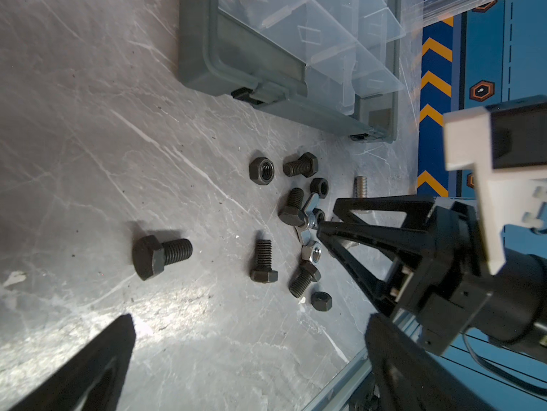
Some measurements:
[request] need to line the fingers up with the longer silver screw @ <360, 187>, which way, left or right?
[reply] right
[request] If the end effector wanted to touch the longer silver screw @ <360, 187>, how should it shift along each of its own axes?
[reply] right: 6.4 inches, down: 2.6 inches, forward: 9.9 inches
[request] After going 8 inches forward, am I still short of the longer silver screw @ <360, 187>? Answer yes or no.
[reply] yes
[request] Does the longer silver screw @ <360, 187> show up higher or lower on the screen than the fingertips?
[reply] higher
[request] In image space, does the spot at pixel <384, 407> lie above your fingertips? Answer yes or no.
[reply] no
